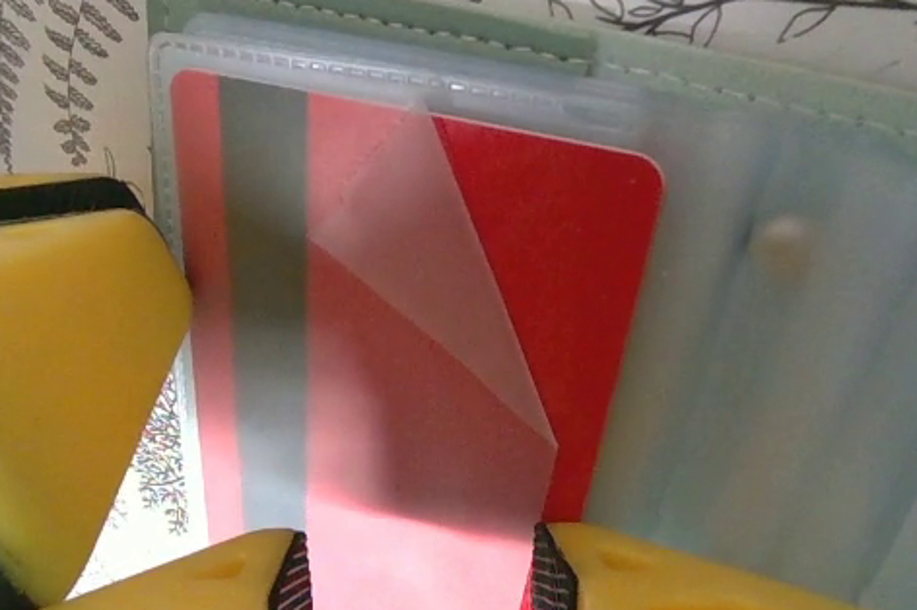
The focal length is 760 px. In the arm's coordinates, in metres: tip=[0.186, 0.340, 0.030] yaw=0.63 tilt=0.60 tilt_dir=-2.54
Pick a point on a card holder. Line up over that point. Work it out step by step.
Card holder: pixel (815, 406)
Going straight down, the gripper lands at: (447, 528)
Gap right in the picture: about 0.037 m
Gap up in the picture: about 0.025 m
Picture right, in the arm's axes = (cos(yaw), sin(yaw)) = (cos(0.63), sin(0.63)) = (0.808, 0.589)
Picture up, in the arm's axes = (-sin(yaw), cos(yaw)) = (-0.589, 0.808)
Move = gap right * picture right + gap up * picture up = 0.037 * (0.808, 0.589) + 0.025 * (-0.589, 0.808) = (0.015, 0.042) m
New position = tip + move = (0.186, 0.340) + (0.015, 0.042) = (0.201, 0.382) m
Distance to move = sqrt(0.015^2 + 0.042^2) = 0.045 m
Already lined up (within 0.02 m)? 0.045 >= 0.02, so no
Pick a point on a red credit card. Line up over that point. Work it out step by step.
Red credit card: pixel (459, 261)
Going straight down, the gripper lands at: (447, 528)
Gap right in the picture: about 0.002 m
Gap up in the picture: about 0.039 m
Picture right, in the arm's axes = (cos(yaw), sin(yaw)) = (cos(0.63), sin(0.63)) = (0.808, 0.589)
Picture up, in the arm's axes = (-sin(yaw), cos(yaw)) = (-0.589, 0.808)
Move = gap right * picture right + gap up * picture up = 0.002 * (0.808, 0.589) + 0.039 * (-0.589, 0.808) = (-0.021, 0.033) m
New position = tip + move = (0.186, 0.340) + (-0.021, 0.033) = (0.165, 0.373) m
Distance to move = sqrt((-0.021)^2 + 0.033^2) = 0.039 m
Already lined up (within 0.02 m)? 0.039 >= 0.02, so no
